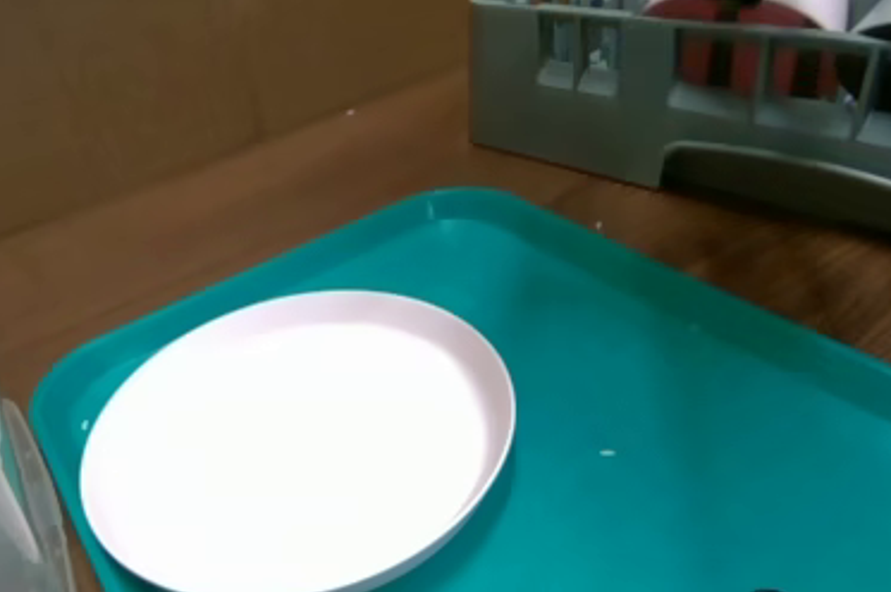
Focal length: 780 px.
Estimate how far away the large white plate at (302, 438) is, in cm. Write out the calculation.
Physical size ≈ 18.4 cm
Edge pixels: (88, 521), (510, 381)
Size in the image = sqrt((510 - 88)^2 + (521 - 381)^2) = 445 px
Distance = focal length * physical size / size in the image = 780 * 18.4 / 445 = 32.3 cm
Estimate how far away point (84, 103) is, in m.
0.572
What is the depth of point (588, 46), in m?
0.494
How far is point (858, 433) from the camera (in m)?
0.308
